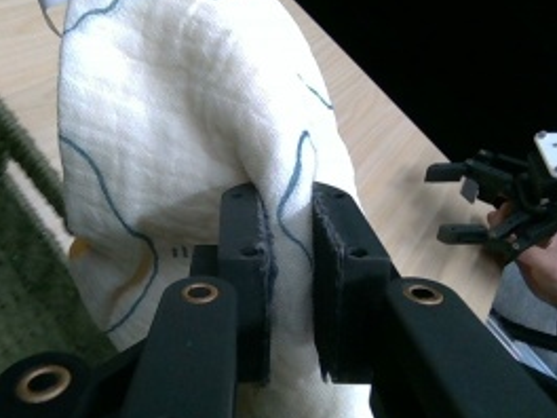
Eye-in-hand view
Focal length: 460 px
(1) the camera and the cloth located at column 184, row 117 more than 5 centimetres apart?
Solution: yes
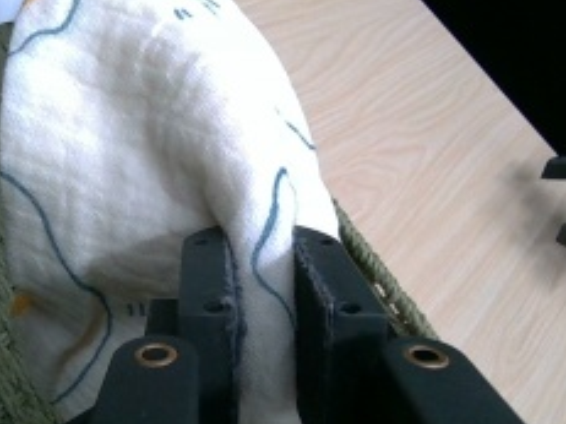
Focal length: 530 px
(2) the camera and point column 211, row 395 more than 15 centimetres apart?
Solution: no
